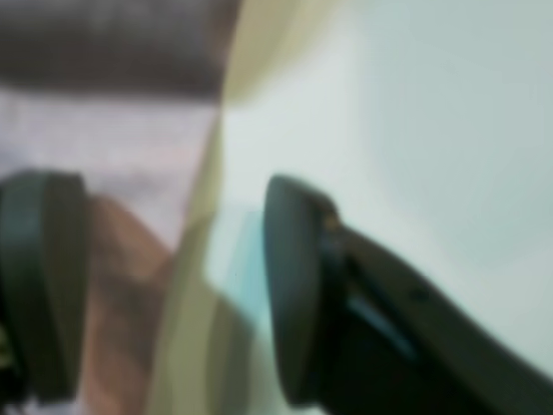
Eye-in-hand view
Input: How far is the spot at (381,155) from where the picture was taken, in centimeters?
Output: 12.3 centimeters.
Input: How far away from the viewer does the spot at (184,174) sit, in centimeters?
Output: 11.8 centimeters.
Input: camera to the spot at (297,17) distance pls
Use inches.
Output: 4.8 inches.
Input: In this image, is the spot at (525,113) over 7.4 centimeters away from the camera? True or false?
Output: True.
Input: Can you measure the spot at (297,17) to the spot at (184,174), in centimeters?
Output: 4.1 centimeters.
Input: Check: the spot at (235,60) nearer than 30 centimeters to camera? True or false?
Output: True.
